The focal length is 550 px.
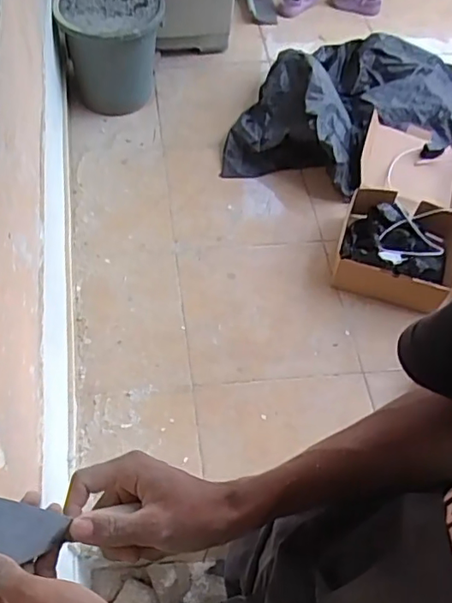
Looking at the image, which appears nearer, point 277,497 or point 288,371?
point 277,497

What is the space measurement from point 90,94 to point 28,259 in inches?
41.71

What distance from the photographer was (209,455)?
1.19 meters

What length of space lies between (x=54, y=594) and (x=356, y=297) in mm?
1223

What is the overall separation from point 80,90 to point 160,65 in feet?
0.98

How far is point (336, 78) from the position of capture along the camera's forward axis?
187.6cm

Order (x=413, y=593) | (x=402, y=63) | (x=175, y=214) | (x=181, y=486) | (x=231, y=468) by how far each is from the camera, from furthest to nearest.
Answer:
(x=402, y=63), (x=175, y=214), (x=231, y=468), (x=181, y=486), (x=413, y=593)

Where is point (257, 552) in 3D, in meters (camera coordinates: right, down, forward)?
(0.029, 0.233, 0.499)

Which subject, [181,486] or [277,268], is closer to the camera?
[181,486]

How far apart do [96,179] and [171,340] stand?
0.58 meters

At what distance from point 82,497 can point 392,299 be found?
1159 mm

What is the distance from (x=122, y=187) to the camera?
5.265 ft

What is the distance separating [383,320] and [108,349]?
680mm

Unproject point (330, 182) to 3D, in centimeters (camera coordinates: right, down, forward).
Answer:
(28.4, -32.3, 158.6)

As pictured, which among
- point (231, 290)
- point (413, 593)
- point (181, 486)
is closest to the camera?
point (413, 593)

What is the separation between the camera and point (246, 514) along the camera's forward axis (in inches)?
15.51

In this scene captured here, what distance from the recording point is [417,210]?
1.53m

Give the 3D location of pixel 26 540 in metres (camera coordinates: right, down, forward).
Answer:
(-0.129, 0.155, 0.335)

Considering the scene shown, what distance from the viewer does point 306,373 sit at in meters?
1.28

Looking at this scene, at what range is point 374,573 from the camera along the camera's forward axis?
325 millimetres

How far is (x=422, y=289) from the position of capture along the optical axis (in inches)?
53.82

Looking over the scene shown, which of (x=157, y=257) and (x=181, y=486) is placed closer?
(x=181, y=486)

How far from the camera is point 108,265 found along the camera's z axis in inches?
56.25
